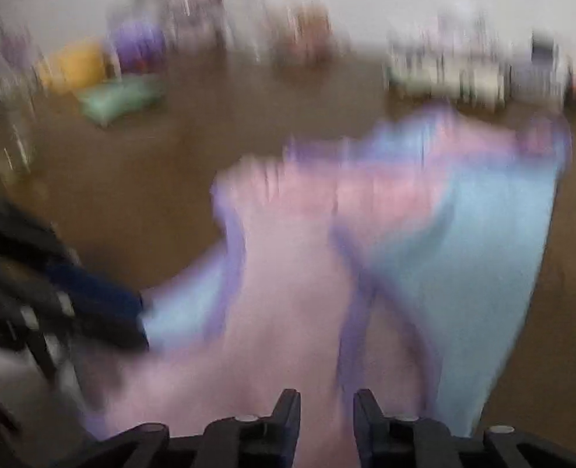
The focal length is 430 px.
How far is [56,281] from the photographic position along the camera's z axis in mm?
198

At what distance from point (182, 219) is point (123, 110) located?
0.339 m

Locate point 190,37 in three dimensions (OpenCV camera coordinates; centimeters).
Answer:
(-24.2, -48.3, 96.5)

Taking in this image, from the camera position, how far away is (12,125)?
44.9 centimetres

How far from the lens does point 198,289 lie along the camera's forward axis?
10.34 inches

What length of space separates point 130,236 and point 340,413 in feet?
0.728

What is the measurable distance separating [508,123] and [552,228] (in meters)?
0.254

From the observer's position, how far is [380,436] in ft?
0.295

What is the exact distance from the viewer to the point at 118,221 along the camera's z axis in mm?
347

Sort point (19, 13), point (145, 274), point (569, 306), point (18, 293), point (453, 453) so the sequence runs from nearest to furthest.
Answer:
point (453, 453) → point (18, 293) → point (569, 306) → point (145, 274) → point (19, 13)

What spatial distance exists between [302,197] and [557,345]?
212 mm

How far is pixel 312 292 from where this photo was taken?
0.249m

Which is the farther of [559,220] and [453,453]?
[559,220]

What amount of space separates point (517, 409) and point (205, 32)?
1.028 metres

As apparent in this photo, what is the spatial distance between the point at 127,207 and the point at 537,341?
0.333 metres

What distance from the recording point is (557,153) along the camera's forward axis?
1.399ft

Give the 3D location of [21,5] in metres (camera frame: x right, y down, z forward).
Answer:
(-1.273, -1.126, 1.561)

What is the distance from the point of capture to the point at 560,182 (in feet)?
1.213

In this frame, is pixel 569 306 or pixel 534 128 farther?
pixel 534 128

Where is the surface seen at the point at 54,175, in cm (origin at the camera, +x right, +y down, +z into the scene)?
(-27.2, -7.5, 45.0)

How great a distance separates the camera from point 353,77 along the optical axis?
66.6 centimetres

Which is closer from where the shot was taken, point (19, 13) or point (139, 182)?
point (139, 182)

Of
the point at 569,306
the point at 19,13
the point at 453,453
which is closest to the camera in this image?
the point at 453,453
